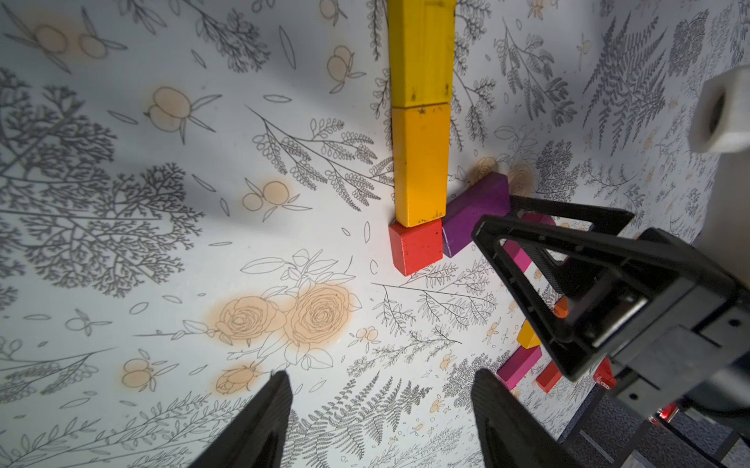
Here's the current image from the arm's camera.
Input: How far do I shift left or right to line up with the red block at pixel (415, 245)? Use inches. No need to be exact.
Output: 1 in right
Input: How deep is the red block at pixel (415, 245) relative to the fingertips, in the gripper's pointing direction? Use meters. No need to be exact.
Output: 0.08 m
